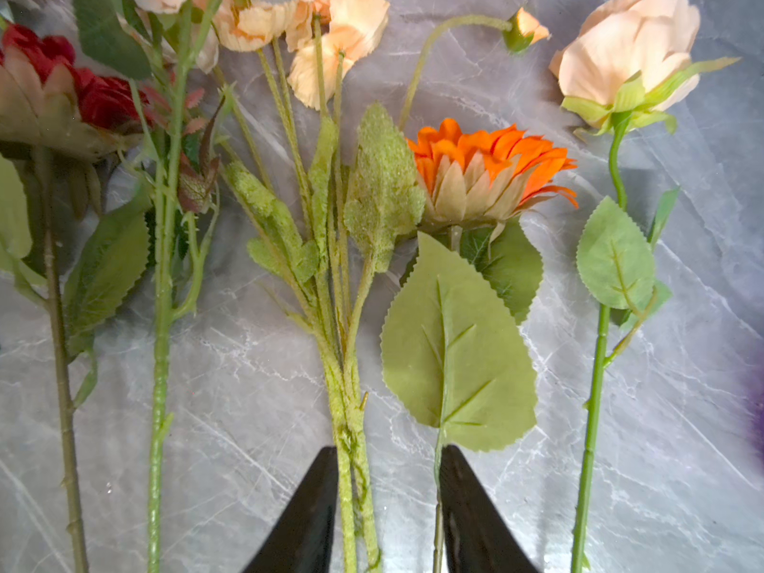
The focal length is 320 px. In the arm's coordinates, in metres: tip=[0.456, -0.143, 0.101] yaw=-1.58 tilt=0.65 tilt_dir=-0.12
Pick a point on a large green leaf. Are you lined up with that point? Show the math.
Large green leaf: at (616, 265)
Spot straight below the gripper: (379, 406)
Gap right in the image: about 0.124 m
Gap up in the image: about 0.069 m
Image right, in the arm's axes = (cos(yaw), sin(yaw)) = (cos(-1.58), sin(-1.58)) = (-0.009, -1.000)
Image up, in the arm's axes = (-sin(yaw), cos(yaw)) = (1.000, -0.009)
Move = gap right * image right + gap up * image up = 0.124 * (-0.009, -1.000) + 0.069 * (1.000, -0.009) = (0.068, -0.125) m
Target = tip + move = (0.456, -0.143) + (0.068, -0.125) = (0.524, -0.268) m
Distance to move = sqrt(0.068^2 + (-0.125)^2) = 0.142 m
Lined up (within 0.02 m)? 0.142 >= 0.02, so no
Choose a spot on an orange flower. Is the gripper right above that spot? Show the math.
Orange flower: at (485, 174)
Spot straight below the gripper: (379, 406)
Gap right in the image: about 0.039 m
Gap up in the image: about 0.095 m
Image right, in the arm's axes = (cos(yaw), sin(yaw)) = (cos(-1.58), sin(-1.58)) = (-0.009, -1.000)
Image up, in the arm's axes = (-sin(yaw), cos(yaw)) = (1.000, -0.009)
Move = gap right * image right + gap up * image up = 0.039 * (-0.009, -1.000) + 0.095 * (1.000, -0.009) = (0.095, -0.040) m
Target = tip + move = (0.456, -0.143) + (0.095, -0.040) = (0.551, -0.183) m
Distance to move = sqrt(0.095^2 + (-0.040)^2) = 0.103 m
Lined up (within 0.02 m)? 0.103 >= 0.02, so no
